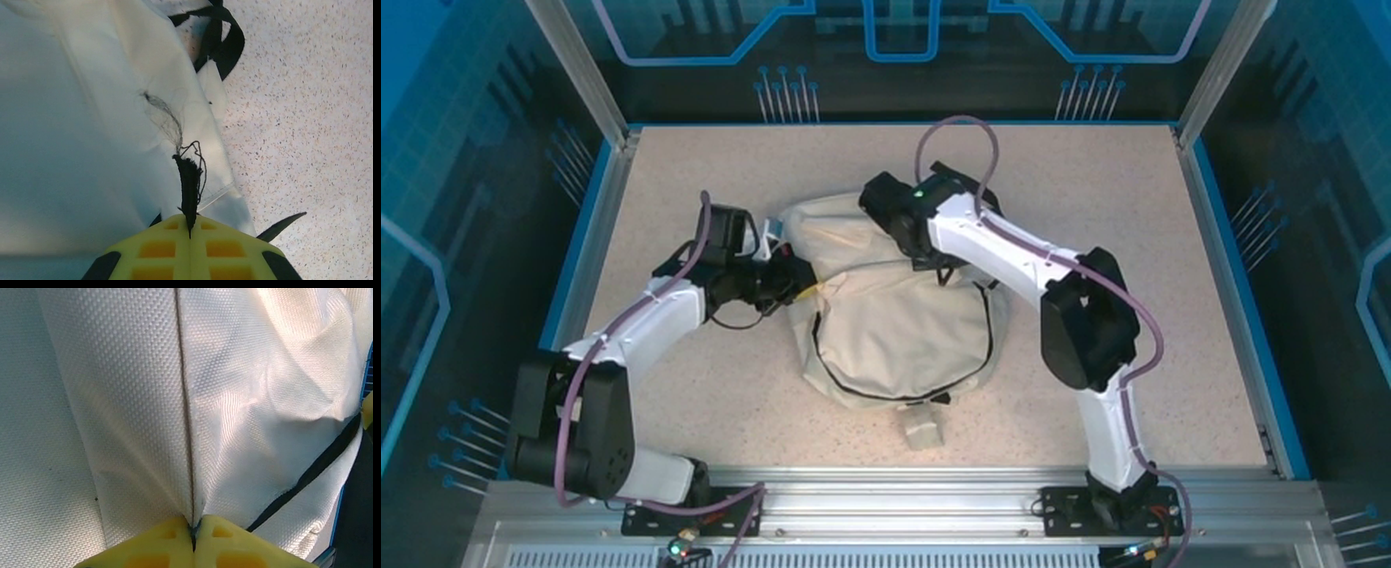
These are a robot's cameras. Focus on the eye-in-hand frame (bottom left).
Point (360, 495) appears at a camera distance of 73.7 centimetres.
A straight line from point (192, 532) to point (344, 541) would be 81.4 centimetres long.
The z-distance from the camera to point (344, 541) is 75.7 centimetres.
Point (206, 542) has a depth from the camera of 7.4 centimetres.
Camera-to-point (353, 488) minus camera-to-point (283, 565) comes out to 68.3 centimetres.
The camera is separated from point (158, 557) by 7.1 centimetres.
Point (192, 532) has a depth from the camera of 8.1 centimetres.
